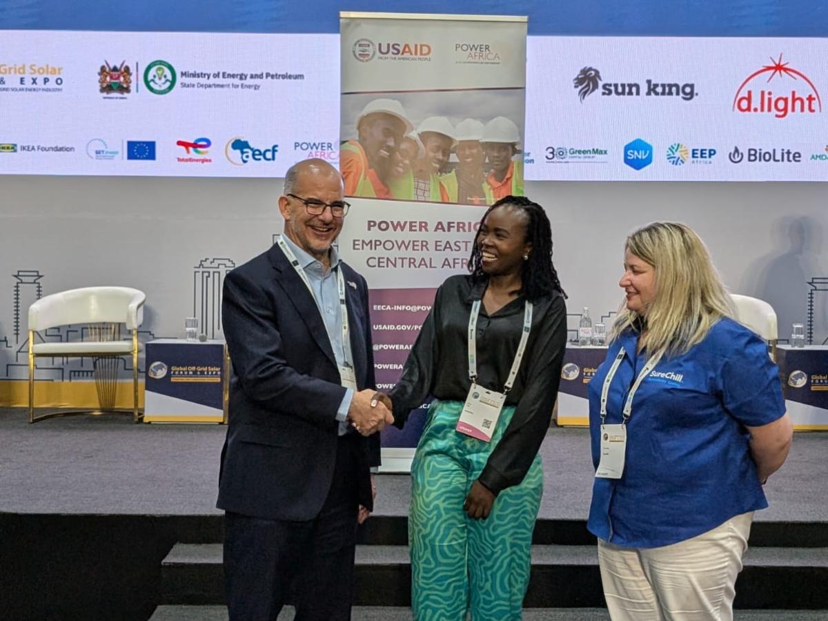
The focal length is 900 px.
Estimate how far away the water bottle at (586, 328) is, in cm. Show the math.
Edge pixels: (585, 307), (585, 345)
True span ~ 28.4 cm
Span in the image = 345 - 307 = 38 px
Depth = focal length * true span / span in the image = 900 * 28.4 / 38 = 672.6 cm
